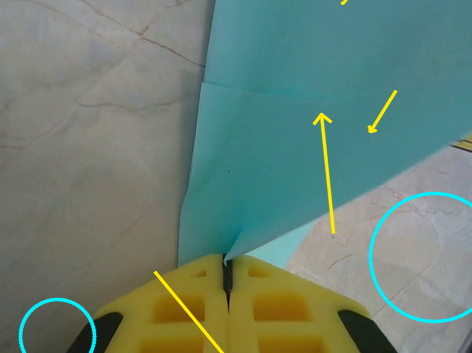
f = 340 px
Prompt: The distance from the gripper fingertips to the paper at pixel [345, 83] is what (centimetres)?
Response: About 6 centimeters.

